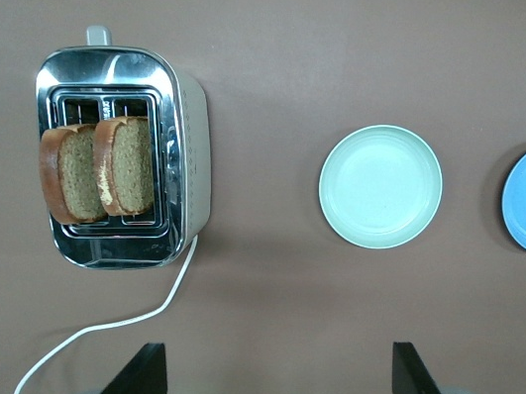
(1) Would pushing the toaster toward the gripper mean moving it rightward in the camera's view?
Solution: Yes.
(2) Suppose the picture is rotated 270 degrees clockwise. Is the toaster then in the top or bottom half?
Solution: Bottom.
